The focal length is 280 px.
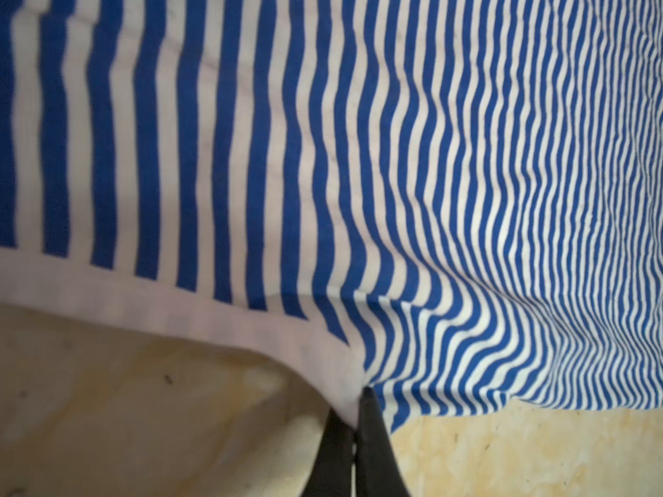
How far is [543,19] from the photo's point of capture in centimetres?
13.9

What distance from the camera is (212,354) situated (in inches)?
3.60

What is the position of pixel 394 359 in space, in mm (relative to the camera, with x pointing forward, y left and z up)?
(107, -25, -40)

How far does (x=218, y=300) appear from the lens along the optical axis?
91 millimetres

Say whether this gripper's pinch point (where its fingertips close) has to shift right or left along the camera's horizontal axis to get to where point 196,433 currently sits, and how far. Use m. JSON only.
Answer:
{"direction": "left", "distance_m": 0.049}

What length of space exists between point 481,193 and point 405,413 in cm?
9.9

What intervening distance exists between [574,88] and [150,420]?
0.813 feet

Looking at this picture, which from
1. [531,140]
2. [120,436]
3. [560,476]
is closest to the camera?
[120,436]

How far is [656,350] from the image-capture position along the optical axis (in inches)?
7.72

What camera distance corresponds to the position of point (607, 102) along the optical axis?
16.5cm

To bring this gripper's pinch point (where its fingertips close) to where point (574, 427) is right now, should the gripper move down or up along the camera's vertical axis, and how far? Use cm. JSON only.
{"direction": "down", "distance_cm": 5.7}

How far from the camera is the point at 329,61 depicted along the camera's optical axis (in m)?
0.10

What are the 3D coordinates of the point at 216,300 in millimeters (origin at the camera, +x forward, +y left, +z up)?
(91, 36, -15)

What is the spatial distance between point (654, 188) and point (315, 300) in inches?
10.42

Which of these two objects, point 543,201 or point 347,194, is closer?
point 347,194

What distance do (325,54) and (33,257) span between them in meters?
0.10

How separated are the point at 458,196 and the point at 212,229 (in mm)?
103

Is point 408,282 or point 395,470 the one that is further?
point 408,282

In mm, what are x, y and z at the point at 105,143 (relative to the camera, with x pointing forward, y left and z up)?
(76, 58, 25)

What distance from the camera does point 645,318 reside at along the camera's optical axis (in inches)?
7.46

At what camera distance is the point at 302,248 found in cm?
9.6

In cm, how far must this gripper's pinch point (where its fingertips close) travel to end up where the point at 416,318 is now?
4.0

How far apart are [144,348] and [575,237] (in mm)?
216

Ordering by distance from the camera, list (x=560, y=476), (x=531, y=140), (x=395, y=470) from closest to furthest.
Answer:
(x=395, y=470) < (x=531, y=140) < (x=560, y=476)

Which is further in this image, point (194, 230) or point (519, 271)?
point (519, 271)

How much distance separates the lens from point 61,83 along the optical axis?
0.07 metres

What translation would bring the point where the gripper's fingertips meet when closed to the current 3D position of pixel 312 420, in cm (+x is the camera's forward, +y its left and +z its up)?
(0.9, 1.4, -1.0)
